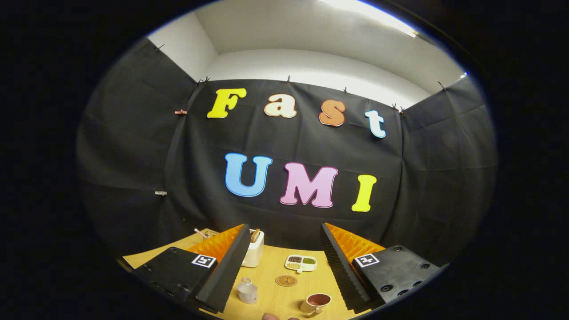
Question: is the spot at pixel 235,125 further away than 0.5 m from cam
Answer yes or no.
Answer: yes

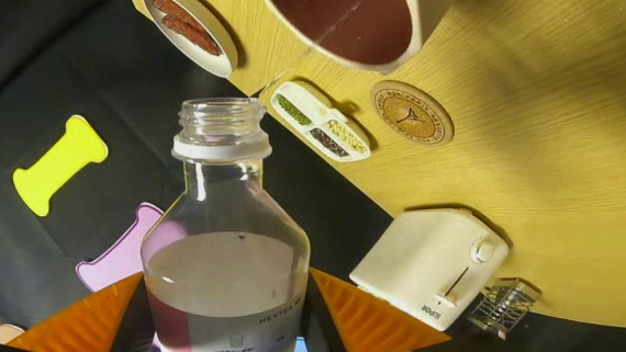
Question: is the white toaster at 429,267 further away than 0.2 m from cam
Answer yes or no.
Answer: yes

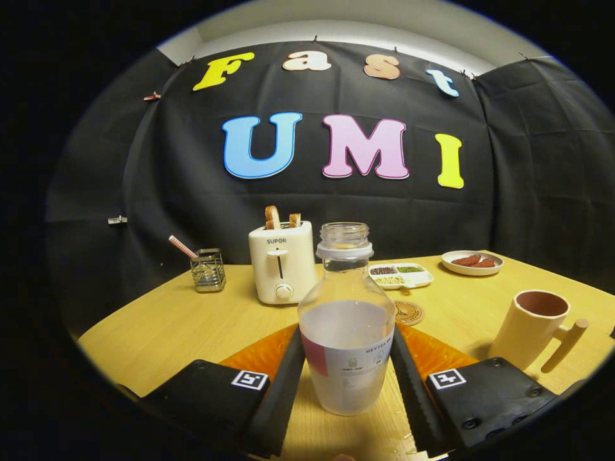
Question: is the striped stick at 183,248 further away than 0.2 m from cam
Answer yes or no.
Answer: yes

